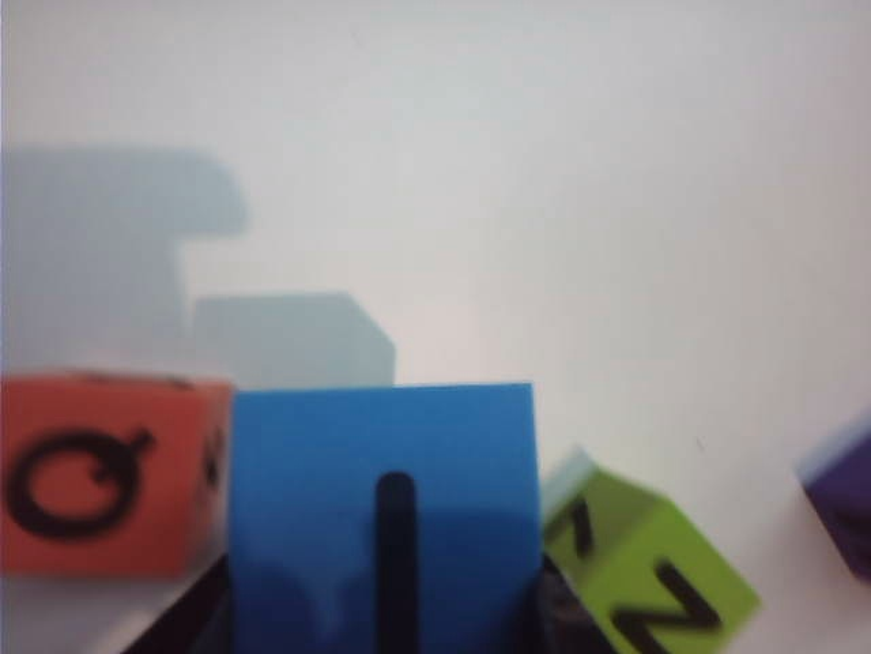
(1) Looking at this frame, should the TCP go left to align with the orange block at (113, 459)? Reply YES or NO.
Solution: YES
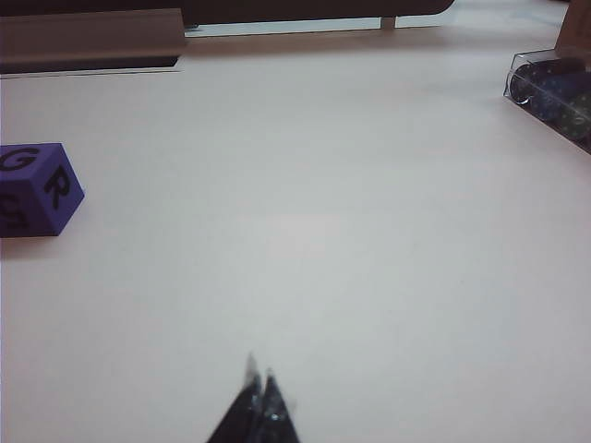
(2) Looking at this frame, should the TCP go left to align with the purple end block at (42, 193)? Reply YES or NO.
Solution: YES
